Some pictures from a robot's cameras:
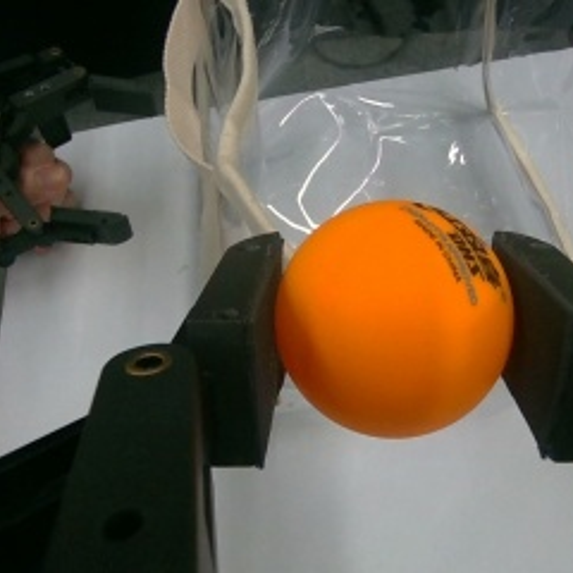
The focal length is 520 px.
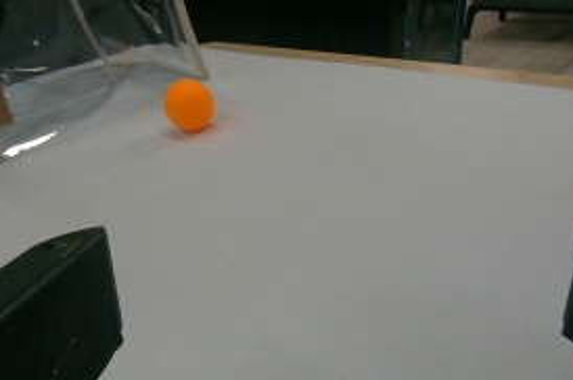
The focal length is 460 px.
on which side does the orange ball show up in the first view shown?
right

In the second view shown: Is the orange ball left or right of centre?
left

